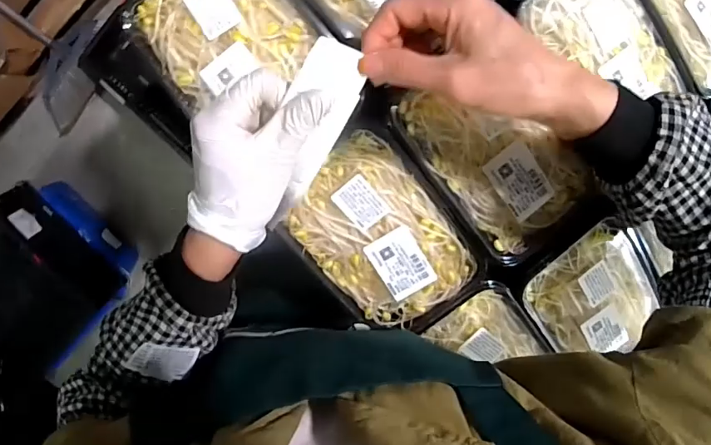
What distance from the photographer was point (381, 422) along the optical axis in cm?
24.2

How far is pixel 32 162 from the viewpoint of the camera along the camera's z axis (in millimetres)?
1382

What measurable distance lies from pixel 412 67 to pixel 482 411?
0.20 metres

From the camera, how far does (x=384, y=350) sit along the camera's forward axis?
0.34m

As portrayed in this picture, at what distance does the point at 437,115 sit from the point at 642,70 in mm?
193

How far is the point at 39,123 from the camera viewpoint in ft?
4.46

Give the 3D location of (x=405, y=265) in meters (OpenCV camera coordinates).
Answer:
(0.042, 0.036, 0.432)

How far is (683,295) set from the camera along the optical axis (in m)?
0.30

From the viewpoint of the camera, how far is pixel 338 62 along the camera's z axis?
281 mm

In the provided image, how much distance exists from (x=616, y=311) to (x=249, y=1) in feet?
1.42

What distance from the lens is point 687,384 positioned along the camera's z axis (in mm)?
230

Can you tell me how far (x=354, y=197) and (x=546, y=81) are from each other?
19.1 cm

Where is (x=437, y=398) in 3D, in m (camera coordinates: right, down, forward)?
(0.049, 0.101, 0.282)

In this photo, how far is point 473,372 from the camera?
316 millimetres

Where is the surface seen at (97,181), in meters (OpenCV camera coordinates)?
(-0.771, -0.107, 1.409)

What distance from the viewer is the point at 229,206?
293 mm

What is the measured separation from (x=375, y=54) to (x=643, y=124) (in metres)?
0.17
